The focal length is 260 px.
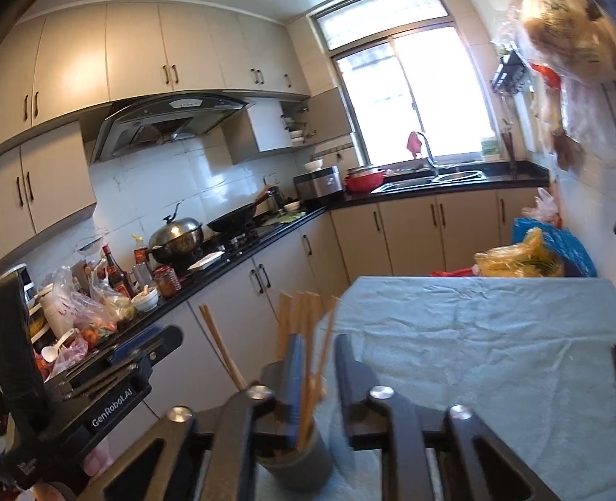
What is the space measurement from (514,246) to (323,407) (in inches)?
32.18

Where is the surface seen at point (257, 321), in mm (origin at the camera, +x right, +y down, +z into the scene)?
(-247, 343, 1215)

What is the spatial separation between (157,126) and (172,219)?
0.511 metres

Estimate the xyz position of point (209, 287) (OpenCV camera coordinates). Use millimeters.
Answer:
(-410, 149, 1016)

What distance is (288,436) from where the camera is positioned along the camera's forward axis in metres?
0.061

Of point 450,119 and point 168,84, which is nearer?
point 168,84

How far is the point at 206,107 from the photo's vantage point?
111.5 centimetres

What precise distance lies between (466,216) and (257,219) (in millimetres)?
1424

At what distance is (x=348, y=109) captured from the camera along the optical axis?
1.971 metres

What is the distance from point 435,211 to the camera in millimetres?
1369

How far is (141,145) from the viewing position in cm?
123.0

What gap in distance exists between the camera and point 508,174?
1.147 metres

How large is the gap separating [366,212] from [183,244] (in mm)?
1099

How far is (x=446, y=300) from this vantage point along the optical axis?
0.484 meters

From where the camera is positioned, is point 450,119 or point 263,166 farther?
point 263,166

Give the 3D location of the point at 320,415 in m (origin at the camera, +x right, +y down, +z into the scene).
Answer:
(0.017, 0.238, 0.324)

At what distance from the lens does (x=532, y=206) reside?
997mm

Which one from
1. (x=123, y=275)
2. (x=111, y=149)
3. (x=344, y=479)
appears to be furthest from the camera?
(x=111, y=149)

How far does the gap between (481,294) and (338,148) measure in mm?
1932

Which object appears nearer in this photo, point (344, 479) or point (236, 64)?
point (344, 479)

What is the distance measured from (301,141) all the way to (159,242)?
5.059 ft

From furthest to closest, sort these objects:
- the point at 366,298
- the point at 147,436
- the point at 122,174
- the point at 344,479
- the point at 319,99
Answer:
the point at 319,99
the point at 122,174
the point at 366,298
the point at 344,479
the point at 147,436

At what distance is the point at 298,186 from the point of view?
71.28 inches
